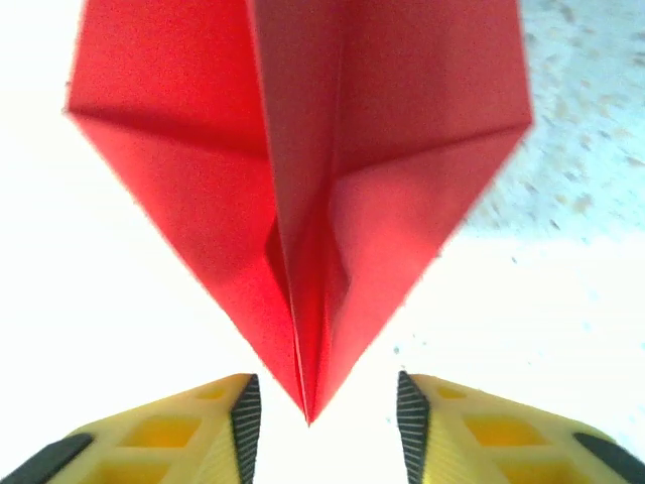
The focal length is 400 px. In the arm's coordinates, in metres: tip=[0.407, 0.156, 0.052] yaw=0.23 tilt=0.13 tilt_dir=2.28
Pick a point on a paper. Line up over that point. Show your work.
Paper: pixel (303, 151)
Spot straight below the gripper: (334, 330)
Gap right in the image ≈ -0.006 m
Gap up in the image ≈ 0.055 m
Image right, in the arm's axes = (cos(yaw), sin(yaw)) = (cos(0.23), sin(0.23)) = (0.974, 0.228)
Image up, in the arm's axes = (-sin(yaw), cos(yaw)) = (-0.228, 0.974)
Move = gap right * image right + gap up * image up = -0.006 * (0.974, 0.228) + 0.055 * (-0.228, 0.974) = (-0.018, 0.052) m
New position = tip + move = (0.407, 0.156) + (-0.018, 0.052) = (0.389, 0.208) m
Distance to move = sqrt((-0.018)^2 + 0.052^2) = 0.055 m
Already lined up (within 0.02 m)? 0.055 >= 0.02, so no
